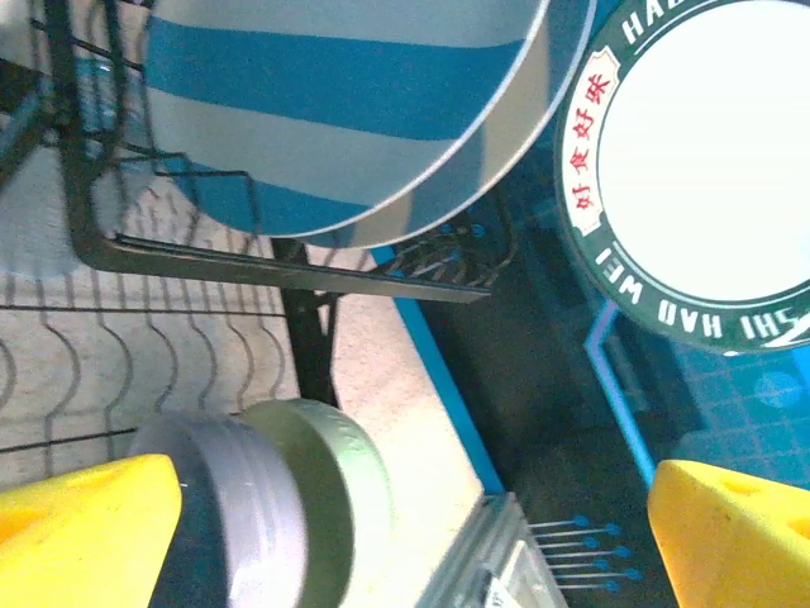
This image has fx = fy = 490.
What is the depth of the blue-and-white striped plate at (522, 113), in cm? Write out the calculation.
Physical size ≈ 12.1 cm
Edge pixels: (363, 246), (591, 25)
Apparent size = √((591 - 363)² + (246 - 25)²) = 318 px
Distance from the camera = focal length · physical size / apparent size = 490 · 12.1 / 318 = 18.6 cm
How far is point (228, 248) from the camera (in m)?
0.479
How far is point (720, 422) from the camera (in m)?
0.588
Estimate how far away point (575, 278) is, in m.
0.627
